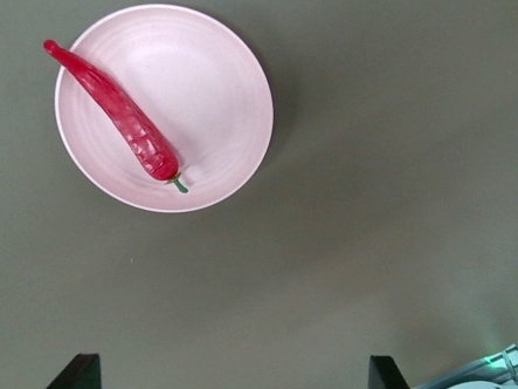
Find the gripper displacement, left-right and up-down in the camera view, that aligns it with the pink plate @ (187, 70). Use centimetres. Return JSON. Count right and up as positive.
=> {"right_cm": -6.2, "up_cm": 15.3}
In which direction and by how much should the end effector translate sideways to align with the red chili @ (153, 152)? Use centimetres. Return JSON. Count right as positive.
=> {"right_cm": -9.6}
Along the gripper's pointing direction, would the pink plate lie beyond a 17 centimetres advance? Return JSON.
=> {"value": true}
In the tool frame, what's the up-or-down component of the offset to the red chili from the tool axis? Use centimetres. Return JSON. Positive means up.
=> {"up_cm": 7.7}
